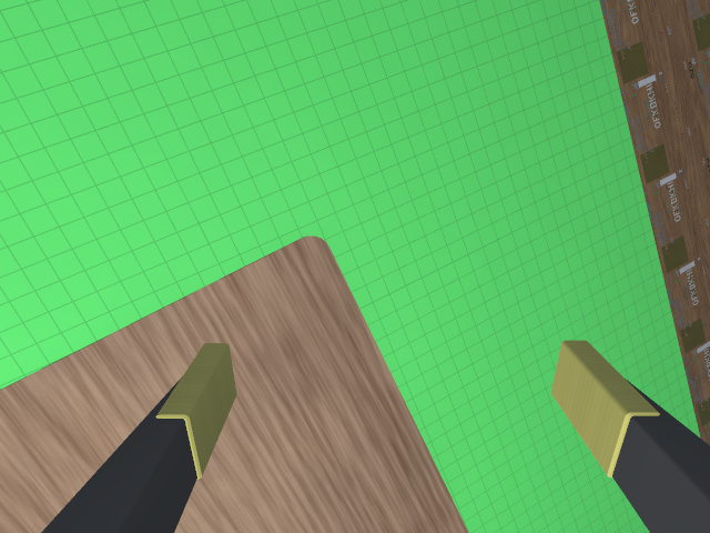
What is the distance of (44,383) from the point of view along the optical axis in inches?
7.83

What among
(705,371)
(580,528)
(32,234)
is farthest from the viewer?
(705,371)

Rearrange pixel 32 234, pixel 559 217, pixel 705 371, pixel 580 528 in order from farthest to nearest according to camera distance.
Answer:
pixel 705 371 > pixel 580 528 > pixel 559 217 > pixel 32 234

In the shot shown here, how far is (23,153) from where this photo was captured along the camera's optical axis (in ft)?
0.615

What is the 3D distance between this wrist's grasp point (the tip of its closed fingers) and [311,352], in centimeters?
12.7

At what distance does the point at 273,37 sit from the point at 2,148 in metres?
0.143

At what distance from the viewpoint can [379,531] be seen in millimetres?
263

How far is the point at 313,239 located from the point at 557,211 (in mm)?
176

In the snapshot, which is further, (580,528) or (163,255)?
(580,528)

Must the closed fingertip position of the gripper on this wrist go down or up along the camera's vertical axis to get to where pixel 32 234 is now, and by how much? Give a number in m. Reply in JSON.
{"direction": "up", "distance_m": 0.046}

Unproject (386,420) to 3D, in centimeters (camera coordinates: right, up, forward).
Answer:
(2.1, -10.1, 25.5)

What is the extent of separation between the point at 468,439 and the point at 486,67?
0.251m

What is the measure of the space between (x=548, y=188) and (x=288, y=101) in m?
0.184

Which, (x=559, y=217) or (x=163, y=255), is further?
(x=559, y=217)

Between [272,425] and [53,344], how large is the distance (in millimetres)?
124

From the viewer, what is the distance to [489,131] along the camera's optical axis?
0.254 meters

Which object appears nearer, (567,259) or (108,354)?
(108,354)

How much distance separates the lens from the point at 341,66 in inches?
8.79

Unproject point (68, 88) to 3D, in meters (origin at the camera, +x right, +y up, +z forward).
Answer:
(-0.139, 0.086, 0.189)

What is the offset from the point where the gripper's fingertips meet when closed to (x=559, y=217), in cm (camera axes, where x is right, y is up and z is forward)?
(13.4, 6.6, 16.0)

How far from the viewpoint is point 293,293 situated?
0.229 meters

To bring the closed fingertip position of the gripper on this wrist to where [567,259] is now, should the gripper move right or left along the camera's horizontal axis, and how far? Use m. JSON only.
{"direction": "right", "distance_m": 0.143}

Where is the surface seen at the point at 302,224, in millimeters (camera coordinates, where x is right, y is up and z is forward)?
(-31, 24, 228)

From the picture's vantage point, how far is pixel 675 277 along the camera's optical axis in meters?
1.424

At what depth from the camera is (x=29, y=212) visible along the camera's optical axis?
191 mm

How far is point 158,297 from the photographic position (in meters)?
0.211

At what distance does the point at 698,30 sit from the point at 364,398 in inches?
71.31
